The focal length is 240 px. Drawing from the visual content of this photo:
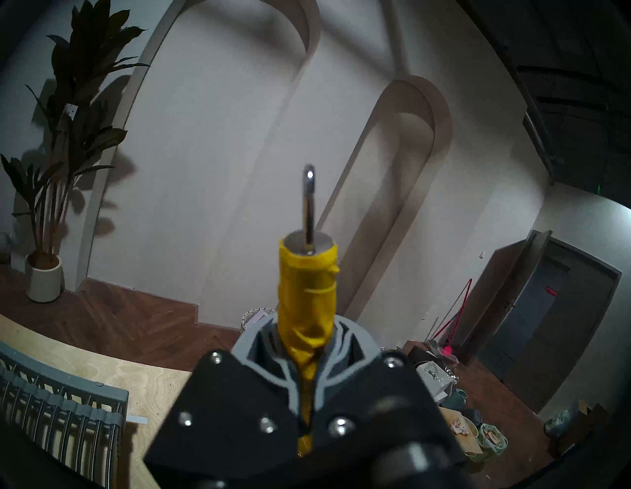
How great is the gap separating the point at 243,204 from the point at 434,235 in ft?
5.410

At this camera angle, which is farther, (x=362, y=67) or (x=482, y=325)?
(x=482, y=325)

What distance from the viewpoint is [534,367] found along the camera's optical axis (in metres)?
2.524

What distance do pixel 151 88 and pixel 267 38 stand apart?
730 millimetres

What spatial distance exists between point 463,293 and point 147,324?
3.439 meters

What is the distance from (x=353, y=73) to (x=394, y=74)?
12.14 inches

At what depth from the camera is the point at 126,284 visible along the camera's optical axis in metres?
1.489

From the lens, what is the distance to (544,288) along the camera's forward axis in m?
3.702

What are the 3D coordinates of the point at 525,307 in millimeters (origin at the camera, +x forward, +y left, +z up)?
(3563, -3732, -1133)

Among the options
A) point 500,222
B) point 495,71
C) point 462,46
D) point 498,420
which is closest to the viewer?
point 462,46

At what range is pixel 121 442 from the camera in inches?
8.72

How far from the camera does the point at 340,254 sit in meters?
2.025

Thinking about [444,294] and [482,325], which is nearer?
[444,294]

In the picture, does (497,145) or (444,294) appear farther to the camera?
(444,294)

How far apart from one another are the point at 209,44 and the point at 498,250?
3835mm

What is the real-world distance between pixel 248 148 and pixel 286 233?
1.921ft

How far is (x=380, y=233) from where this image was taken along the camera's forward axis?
2.091 m

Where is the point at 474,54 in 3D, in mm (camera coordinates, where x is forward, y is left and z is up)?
(1579, -1339, 1537)

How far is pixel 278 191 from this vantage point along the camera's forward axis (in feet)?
4.777

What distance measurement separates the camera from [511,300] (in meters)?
3.035

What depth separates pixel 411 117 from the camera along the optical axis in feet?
5.922

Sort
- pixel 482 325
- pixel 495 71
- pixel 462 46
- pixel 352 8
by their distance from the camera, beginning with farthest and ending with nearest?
pixel 482 325 → pixel 495 71 → pixel 462 46 → pixel 352 8

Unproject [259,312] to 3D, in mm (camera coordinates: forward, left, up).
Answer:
(1403, 300, -415)
